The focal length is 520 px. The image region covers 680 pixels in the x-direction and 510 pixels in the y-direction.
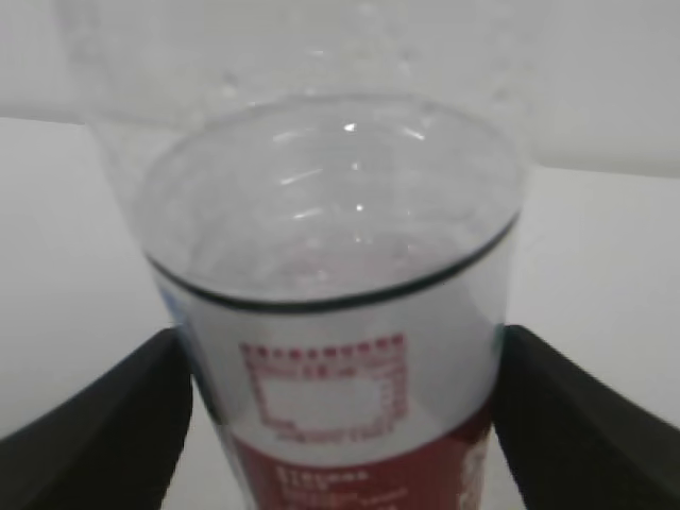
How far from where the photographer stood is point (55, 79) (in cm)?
42.1

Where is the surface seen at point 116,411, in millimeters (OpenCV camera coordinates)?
(-34, 26, 79)

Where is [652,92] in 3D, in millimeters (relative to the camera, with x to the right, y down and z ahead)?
(168, -77, 284)

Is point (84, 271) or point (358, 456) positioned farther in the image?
point (84, 271)

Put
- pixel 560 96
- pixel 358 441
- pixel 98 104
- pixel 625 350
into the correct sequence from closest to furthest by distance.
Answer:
1. pixel 358 441
2. pixel 625 350
3. pixel 560 96
4. pixel 98 104

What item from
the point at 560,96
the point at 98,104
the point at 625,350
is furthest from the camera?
the point at 98,104

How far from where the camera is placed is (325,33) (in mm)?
325

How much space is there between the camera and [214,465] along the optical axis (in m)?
0.180

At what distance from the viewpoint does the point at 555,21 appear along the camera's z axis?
278mm

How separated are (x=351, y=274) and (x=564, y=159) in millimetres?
165

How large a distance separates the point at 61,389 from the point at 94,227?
0.117m

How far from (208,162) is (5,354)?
17.0 centimetres

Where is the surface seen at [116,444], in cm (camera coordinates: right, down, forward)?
(-3.3, 3.1, 7.7)

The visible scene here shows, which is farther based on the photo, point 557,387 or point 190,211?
point 190,211

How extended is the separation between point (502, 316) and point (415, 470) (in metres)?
0.144

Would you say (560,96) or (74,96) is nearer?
(560,96)

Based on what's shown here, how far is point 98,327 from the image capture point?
239 millimetres

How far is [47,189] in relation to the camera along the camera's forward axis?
0.344 meters

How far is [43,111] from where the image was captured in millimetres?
449

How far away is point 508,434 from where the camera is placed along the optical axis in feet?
0.319

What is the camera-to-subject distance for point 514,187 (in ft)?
0.983

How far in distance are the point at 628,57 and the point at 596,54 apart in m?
0.016

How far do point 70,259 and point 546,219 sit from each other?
0.832ft
